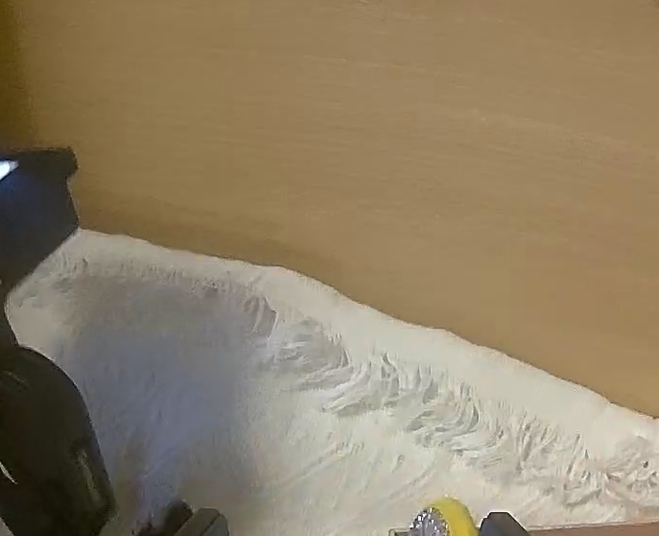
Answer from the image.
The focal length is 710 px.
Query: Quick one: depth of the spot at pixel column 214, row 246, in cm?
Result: 38.8cm.
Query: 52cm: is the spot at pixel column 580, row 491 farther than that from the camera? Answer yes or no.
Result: No.
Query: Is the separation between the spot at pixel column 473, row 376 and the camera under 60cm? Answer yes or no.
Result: Yes.
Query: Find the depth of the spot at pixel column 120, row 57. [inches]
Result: 13.9in.
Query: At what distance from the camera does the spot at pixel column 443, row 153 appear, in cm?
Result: 32.3cm.
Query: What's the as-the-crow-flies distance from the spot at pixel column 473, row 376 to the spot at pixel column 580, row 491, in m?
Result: 0.079m.
